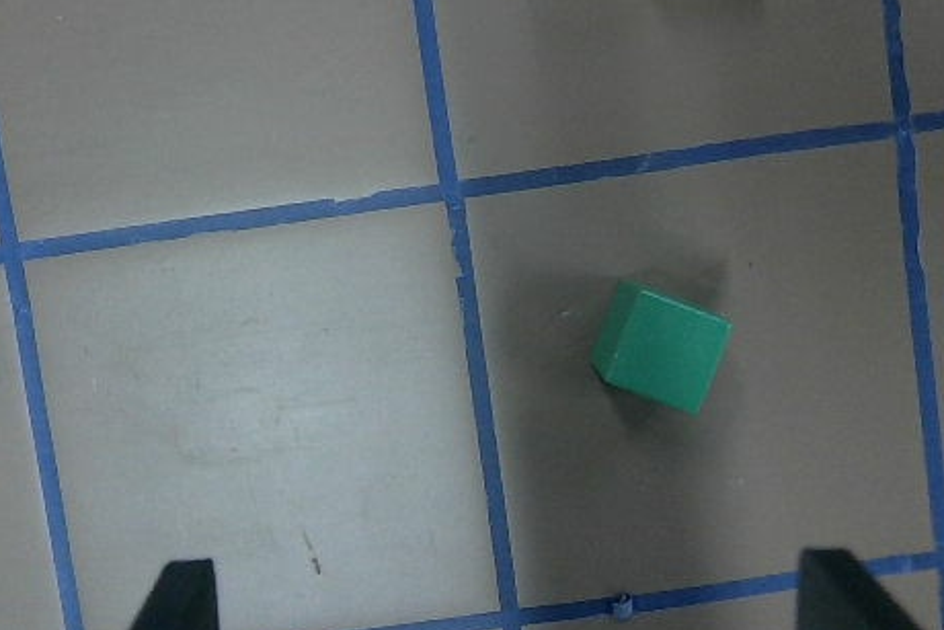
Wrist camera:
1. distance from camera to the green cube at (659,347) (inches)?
Looks like 18 inches.
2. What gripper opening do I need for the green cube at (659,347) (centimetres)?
I'd estimate 6 centimetres.
